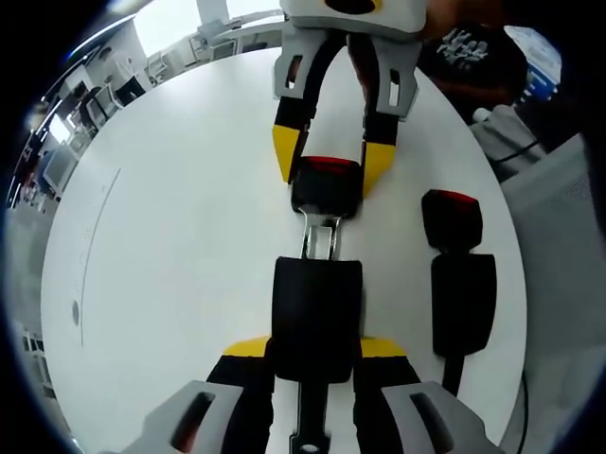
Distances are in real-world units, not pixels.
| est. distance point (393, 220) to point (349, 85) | 23.0 centimetres |
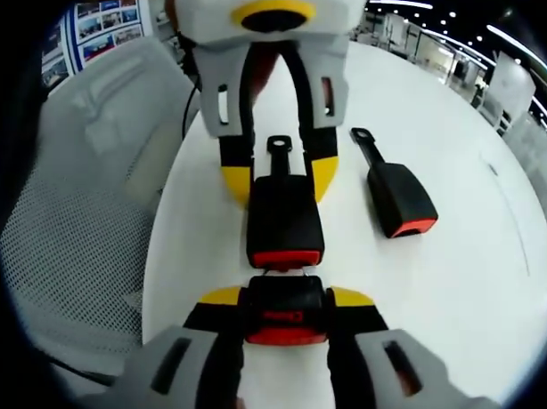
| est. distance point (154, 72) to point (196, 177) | 21.3 centimetres |
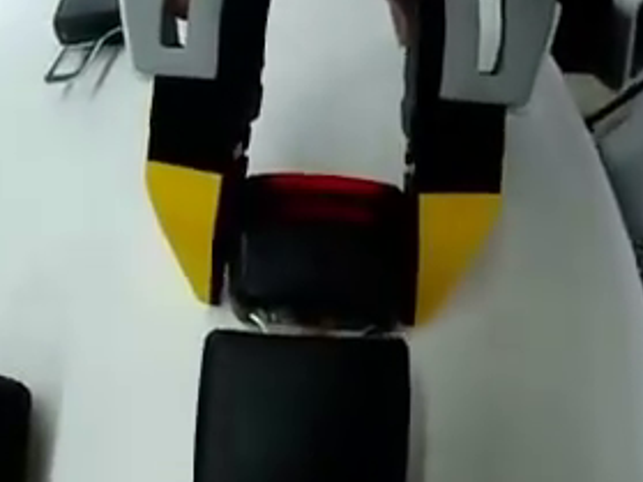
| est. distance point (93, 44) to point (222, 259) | 15.6 centimetres |
